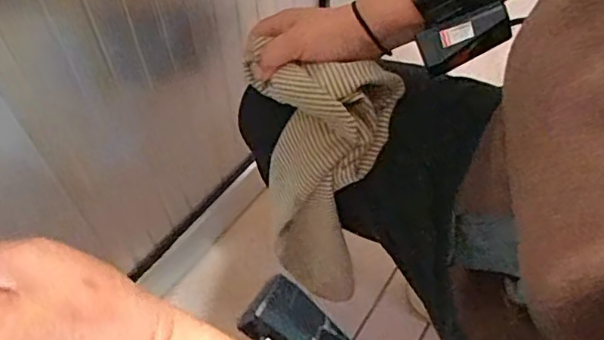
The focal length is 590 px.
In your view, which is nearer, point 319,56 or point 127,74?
point 319,56

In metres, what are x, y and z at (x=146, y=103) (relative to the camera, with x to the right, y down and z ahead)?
(-0.147, -0.063, 0.557)

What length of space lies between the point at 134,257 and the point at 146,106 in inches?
8.83

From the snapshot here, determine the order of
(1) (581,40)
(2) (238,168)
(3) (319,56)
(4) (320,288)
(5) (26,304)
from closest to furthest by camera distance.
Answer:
(5) (26,304), (1) (581,40), (3) (319,56), (4) (320,288), (2) (238,168)

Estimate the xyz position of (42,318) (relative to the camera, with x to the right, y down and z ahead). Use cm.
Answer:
(-9.3, 5.3, 21.0)

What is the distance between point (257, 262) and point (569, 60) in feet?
2.041

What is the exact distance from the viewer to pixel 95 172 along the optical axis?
1.805 feet

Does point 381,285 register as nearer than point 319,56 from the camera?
No

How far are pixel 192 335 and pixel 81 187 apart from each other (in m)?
0.345

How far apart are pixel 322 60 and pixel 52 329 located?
0.329m

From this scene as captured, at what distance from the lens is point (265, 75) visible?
0.497 meters

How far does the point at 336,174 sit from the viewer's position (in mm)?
499

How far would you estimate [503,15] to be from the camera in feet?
1.415

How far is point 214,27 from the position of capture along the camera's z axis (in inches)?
22.33

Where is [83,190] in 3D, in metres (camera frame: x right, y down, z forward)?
(-0.203, 0.019, 0.545)

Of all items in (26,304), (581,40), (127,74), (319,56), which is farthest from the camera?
(127,74)

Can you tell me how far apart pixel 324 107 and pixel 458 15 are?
0.126 metres

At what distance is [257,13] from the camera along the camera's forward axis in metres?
0.590

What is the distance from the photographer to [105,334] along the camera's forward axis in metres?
0.222

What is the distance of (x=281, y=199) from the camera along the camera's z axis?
52.7 cm

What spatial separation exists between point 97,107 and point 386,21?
26.4 centimetres

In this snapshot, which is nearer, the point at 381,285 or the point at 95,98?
the point at 95,98

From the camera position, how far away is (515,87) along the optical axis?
11.36 inches
